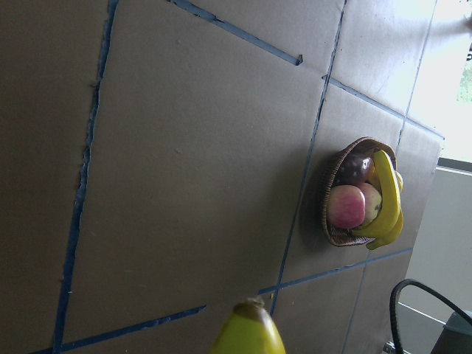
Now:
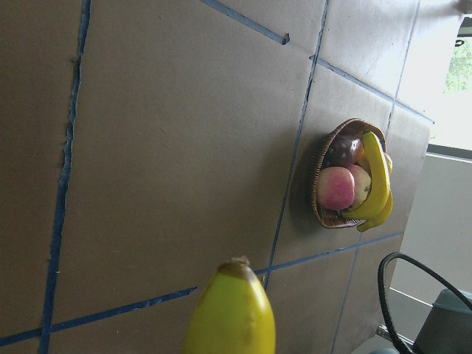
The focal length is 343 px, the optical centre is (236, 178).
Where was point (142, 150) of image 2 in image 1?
[156, 171]
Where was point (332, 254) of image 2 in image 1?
[340, 271]
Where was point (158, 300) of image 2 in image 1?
[168, 319]
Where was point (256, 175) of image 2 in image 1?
[267, 193]
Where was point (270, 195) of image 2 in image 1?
[280, 213]
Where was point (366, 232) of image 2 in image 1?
[375, 250]
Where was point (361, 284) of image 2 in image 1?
[369, 301]
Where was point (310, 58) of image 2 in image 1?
[323, 78]
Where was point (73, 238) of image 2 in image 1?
[86, 258]
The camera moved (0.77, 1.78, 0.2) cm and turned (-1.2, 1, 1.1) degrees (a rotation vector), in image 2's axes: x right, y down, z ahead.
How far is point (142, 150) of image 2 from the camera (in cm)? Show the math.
In image 1: (156, 171)
Lens distortion: small
Corrected for the turn = (156, 171) rotated by (1.2, -1, -1.1) degrees = (149, 165)
Disparity in y = 165 − 150 = 15 px
Pixels from centre = 165 − 178 = -13 px
Depth = (focal length × move down − pixels from centre × move ahead) / disparity = (343 × 1.78 − (-13) × 0.2) / 15 = (610.54 − (-2.6)) / 15 = 613.14 / 15 = 40.9 cm
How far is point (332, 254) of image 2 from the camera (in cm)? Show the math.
In image 1: (340, 271)
Lens distortion: small
Corrected for the turn = (340, 271) rotated by (1.2, -1, -1.1) degrees = (335, 261)
Disparity in y = 261 − 254 = 7 px, too small to triangulate
Estimated depth ≈ 83.3 cm
